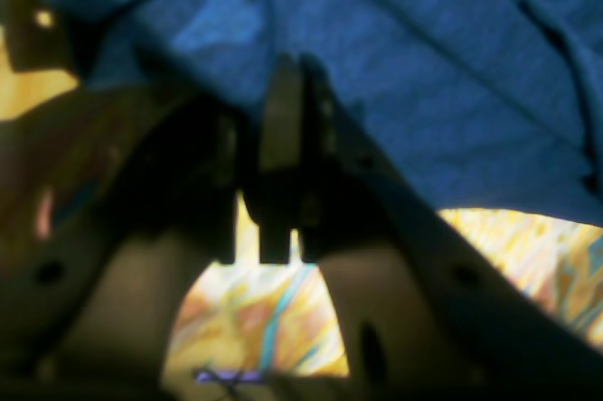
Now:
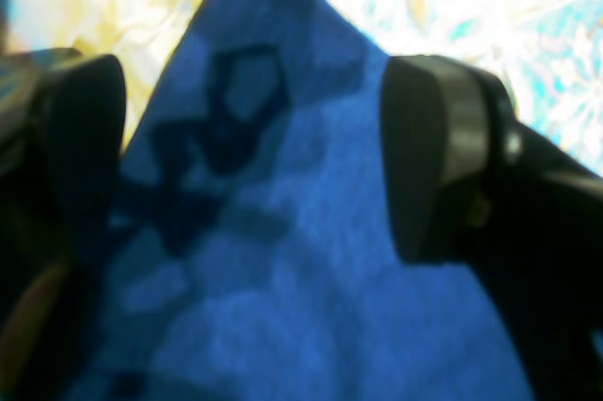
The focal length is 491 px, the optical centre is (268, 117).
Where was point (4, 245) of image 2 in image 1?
on the gripper
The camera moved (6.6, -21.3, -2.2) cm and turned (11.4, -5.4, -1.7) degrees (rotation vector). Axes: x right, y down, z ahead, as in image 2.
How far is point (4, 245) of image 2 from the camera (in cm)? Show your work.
In image 1: it moves with the camera, so can't triangulate
Depth by eye: about 7.4 cm
